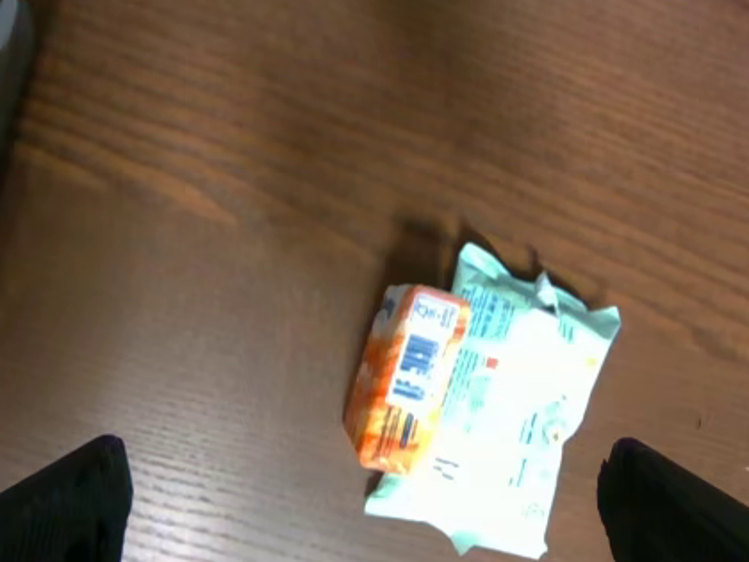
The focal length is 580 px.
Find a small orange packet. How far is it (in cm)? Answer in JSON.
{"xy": [421, 320], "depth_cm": 23.1}
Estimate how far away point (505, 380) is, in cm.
25.9
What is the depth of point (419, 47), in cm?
29.2
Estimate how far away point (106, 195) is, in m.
0.27
